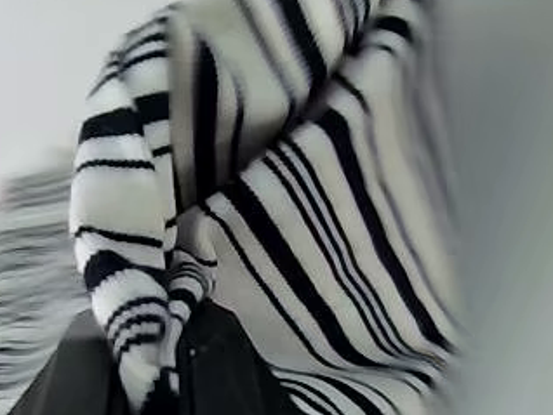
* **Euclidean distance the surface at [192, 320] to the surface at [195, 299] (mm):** 4
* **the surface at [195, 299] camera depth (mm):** 77
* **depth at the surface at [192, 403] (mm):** 60
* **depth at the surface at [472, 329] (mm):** 137
